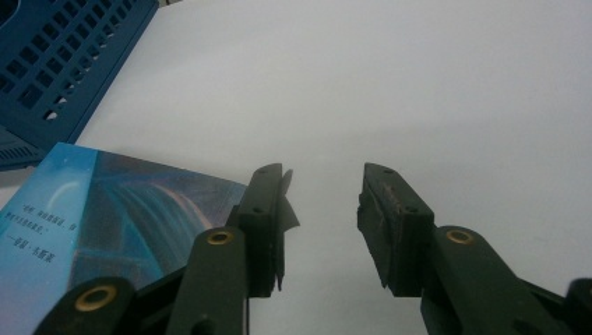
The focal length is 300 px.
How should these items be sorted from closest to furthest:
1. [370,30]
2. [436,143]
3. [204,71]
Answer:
[436,143] → [370,30] → [204,71]

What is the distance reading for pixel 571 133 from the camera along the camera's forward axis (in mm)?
147

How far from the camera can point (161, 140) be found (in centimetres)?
24.4

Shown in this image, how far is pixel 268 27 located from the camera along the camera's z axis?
0.945 feet

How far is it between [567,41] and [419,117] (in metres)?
0.10

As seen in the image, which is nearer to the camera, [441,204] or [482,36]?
[441,204]

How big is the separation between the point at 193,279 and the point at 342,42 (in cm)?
22.6

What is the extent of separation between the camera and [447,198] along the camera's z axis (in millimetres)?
148

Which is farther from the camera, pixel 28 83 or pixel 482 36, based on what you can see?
pixel 28 83

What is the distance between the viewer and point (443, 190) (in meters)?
0.15

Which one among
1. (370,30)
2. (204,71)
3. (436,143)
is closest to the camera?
(436,143)

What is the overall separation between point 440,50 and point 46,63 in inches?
12.81

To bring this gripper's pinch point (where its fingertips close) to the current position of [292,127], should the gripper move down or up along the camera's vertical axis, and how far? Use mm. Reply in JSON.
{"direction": "up", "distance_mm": 34}

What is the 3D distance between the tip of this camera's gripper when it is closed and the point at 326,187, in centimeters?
6.1

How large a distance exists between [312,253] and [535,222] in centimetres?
10.1

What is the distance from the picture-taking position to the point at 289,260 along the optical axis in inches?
6.14

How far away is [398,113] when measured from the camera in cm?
18.5

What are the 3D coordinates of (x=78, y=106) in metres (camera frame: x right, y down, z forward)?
(-0.209, -0.059, 0.291)

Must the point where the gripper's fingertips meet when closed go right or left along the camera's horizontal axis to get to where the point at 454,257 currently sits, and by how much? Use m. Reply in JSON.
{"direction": "right", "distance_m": 0.024}

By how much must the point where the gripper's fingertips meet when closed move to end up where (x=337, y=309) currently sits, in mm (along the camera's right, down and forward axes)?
(10, 57, 24)

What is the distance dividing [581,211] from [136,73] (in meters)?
0.37

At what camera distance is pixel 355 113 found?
0.642 feet

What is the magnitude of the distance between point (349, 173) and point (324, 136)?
3.4cm

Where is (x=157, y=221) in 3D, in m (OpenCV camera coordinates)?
(-0.070, 0.027, 0.153)

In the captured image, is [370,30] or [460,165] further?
[370,30]

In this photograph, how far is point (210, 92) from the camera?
10.17 inches

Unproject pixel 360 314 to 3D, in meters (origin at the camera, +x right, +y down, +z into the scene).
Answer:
(0.029, 0.064, 0.132)
